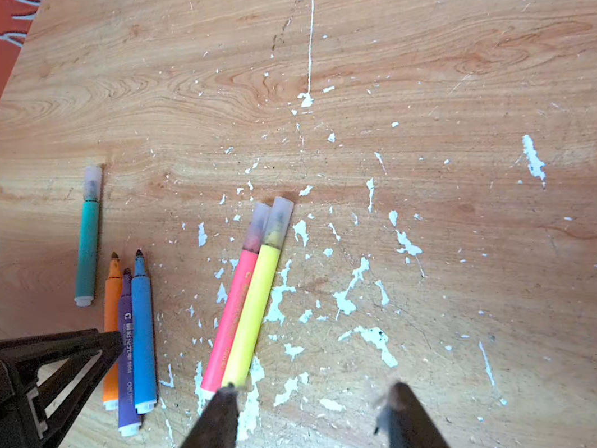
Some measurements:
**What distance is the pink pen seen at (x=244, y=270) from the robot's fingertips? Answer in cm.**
Looks like 19.1 centimetres.

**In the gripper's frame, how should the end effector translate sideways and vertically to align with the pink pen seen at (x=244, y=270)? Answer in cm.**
To center the pink pen seen at (x=244, y=270) on the tool axis, the gripper moves 4.8 centimetres to the left and 8.9 centimetres down.

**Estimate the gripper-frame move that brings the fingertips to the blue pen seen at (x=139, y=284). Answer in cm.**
The TCP reaches the blue pen seen at (x=139, y=284) after a tool-frame translation of 14.5 centimetres to the left, 12.7 centimetres down and 19.4 centimetres forward.

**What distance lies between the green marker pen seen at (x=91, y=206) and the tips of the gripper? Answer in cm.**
Estimated at 37.4 centimetres.

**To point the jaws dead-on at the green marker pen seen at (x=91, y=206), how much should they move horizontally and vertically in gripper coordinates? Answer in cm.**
Move 22.4 centimetres to the left and 10.4 centimetres down.

